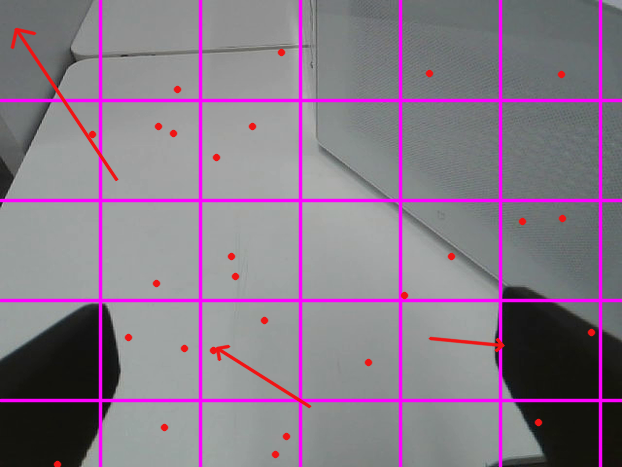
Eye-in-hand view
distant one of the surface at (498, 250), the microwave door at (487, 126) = the surface at (498, 250)
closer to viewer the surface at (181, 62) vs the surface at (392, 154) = the surface at (392, 154)
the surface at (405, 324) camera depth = 16.1 inches
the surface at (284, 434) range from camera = 14.0 inches
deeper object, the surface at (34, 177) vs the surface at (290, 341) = the surface at (34, 177)
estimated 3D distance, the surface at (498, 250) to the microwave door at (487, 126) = 4.5 inches
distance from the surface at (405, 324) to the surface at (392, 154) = 6.1 inches
